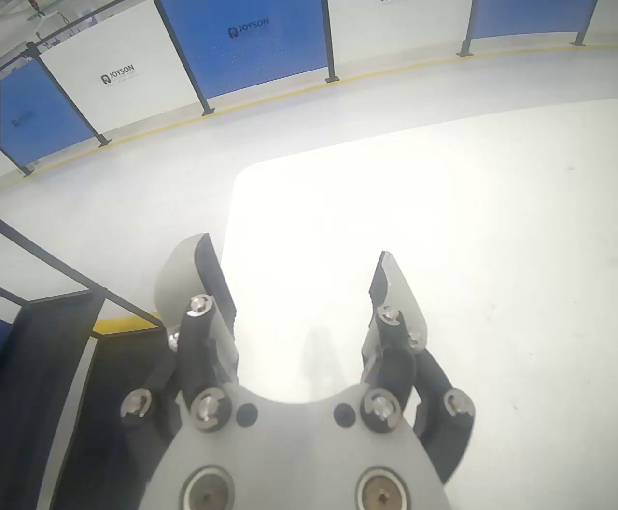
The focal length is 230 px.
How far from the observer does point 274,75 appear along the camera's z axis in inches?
98.39

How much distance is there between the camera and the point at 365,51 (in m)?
2.38

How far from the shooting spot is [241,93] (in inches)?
103.22

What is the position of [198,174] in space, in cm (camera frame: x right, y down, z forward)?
(-82.9, -66.1, 186.7)

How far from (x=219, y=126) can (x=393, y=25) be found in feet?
6.77

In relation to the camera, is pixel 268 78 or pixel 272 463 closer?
pixel 272 463

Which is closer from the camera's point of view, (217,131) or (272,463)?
(272,463)

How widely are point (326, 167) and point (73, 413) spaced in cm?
151.6

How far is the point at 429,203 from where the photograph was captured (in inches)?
12.20

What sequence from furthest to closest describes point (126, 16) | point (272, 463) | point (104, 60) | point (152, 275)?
point (104, 60) → point (126, 16) → point (152, 275) → point (272, 463)

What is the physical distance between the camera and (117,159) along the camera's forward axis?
7.902 ft

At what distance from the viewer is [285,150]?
1839 mm

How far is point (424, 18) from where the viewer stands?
213.5 centimetres

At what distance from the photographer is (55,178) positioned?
97.87 inches

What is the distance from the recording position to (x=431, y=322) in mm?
222

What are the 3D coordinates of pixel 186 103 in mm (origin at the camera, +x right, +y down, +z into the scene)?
(-1356, -1805, 2657)

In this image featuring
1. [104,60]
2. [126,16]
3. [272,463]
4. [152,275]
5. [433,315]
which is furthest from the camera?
[104,60]

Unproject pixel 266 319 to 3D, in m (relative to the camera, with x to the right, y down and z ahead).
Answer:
(-0.037, 0.072, 0.258)

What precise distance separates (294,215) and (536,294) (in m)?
0.29

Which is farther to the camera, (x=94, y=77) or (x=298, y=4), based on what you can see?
(x=94, y=77)

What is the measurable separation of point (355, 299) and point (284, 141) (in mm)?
1966

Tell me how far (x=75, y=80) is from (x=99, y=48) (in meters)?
0.52

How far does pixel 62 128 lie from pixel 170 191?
7.994 ft
